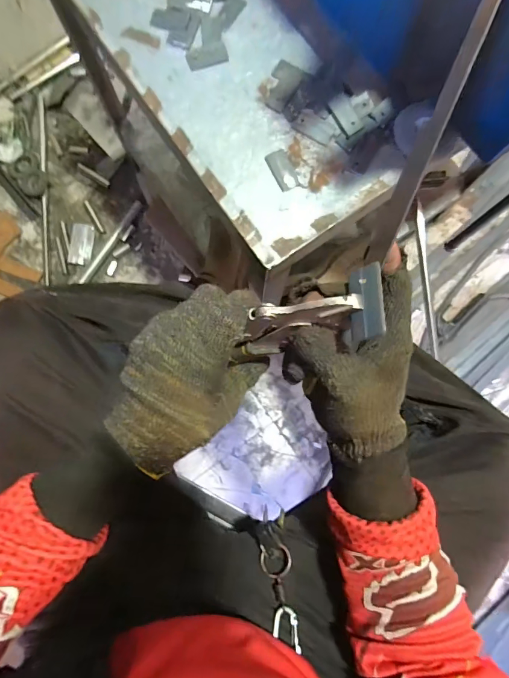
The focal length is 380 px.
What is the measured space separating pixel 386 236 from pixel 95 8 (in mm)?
493

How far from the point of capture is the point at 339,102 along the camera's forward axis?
0.450m

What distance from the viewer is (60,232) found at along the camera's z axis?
3.163 ft

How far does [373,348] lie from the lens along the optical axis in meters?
0.285

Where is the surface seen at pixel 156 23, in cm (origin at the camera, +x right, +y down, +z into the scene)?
(-12.1, -39.0, 47.0)

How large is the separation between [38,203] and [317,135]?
809 millimetres

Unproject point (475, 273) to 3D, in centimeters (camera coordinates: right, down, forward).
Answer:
(56.7, -16.8, 97.6)

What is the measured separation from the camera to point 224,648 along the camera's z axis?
304mm

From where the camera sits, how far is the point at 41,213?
0.964m

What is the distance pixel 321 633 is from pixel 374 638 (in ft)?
0.259

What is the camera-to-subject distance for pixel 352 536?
311mm

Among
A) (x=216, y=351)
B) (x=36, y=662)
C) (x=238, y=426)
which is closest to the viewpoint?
(x=216, y=351)

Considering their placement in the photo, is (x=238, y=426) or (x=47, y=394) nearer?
(x=47, y=394)

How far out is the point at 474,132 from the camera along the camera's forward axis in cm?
39.1

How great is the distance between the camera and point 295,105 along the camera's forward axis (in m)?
0.457

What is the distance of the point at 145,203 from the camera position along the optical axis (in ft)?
3.197

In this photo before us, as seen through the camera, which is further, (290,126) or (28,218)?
(28,218)

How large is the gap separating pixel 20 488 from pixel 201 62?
499mm

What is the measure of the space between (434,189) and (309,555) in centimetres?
78.9

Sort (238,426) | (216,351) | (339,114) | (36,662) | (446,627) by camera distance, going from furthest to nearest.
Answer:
(238,426) > (339,114) > (36,662) > (446,627) > (216,351)

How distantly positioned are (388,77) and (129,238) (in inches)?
27.64

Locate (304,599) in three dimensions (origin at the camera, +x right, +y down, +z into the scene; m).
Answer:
(0.052, 0.271, 0.396)

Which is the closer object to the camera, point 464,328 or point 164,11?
point 164,11
